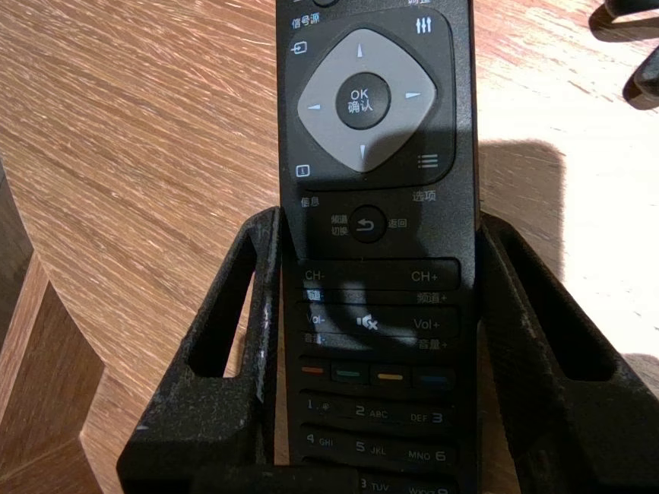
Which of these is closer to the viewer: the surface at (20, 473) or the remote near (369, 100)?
remote near (369, 100)
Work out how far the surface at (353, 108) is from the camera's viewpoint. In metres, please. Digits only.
0.088
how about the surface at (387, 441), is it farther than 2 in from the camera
yes
